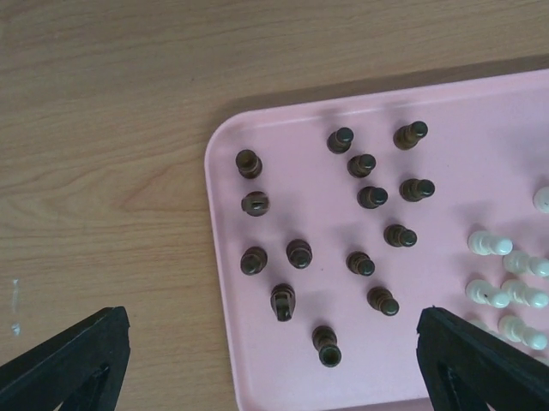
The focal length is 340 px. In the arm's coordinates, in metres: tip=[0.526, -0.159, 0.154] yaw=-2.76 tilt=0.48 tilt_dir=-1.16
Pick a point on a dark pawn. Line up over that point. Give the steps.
Dark pawn: pixel (407, 137)
Where the gripper would land: (276, 267)
Gap right in the image ≈ 0.084 m
Gap up in the image ≈ 0.085 m
Image right, in the arm's axes = (cos(yaw), sin(yaw)) = (cos(-2.76), sin(-2.76)) = (-0.928, -0.372)
Image up, in the arm's axes = (-sin(yaw), cos(yaw)) = (0.372, -0.928)
Move = gap right * image right + gap up * image up = 0.084 * (-0.928, -0.372) + 0.085 * (0.372, -0.928) = (-0.046, -0.110) m
Target = tip + move = (0.526, -0.159) + (-0.046, -0.110) = (0.480, -0.269) m
Distance to move = sqrt((-0.046)^2 + (-0.110)^2) = 0.119 m
Lined up to begin with (within 0.02 m)? 0.119 >= 0.02, so no
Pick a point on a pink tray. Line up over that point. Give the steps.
Pink tray: pixel (483, 153)
Where the gripper would land: (276, 267)
Gap right in the image ≈ 0.142 m
Gap up in the image ≈ 0.078 m
Image right, in the arm's axes = (cos(yaw), sin(yaw)) = (cos(-2.76), sin(-2.76)) = (-0.928, -0.372)
Image up, in the arm's axes = (-sin(yaw), cos(yaw)) = (0.372, -0.928)
Move = gap right * image right + gap up * image up = 0.142 * (-0.928, -0.372) + 0.078 * (0.372, -0.928) = (-0.103, -0.125) m
Target = tip + move = (0.526, -0.159) + (-0.103, -0.125) = (0.423, -0.284) m
Distance to move = sqrt((-0.103)^2 + (-0.125)^2) = 0.162 m
Lined up to begin with (within 0.02 m)? 0.162 >= 0.02, so no
